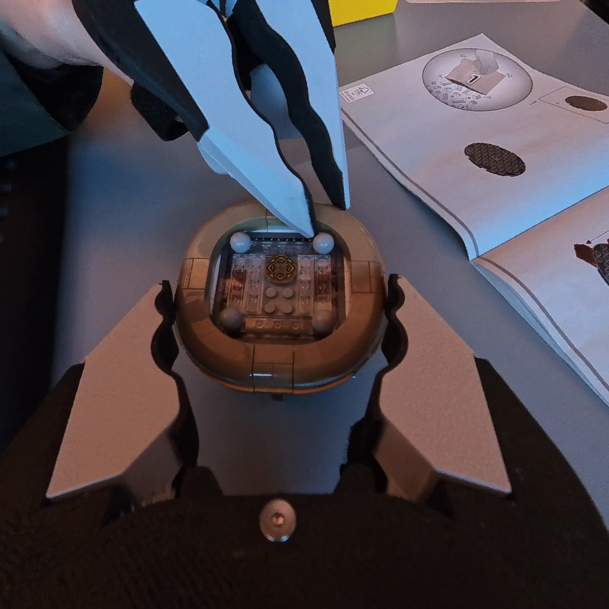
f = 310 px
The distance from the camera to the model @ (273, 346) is 12.6 cm.
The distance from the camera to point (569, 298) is 19.1 cm.
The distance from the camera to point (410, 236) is 21.3 cm.
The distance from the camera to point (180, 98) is 10.5 cm.
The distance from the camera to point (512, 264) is 19.8 cm.
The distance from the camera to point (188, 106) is 10.7 cm.
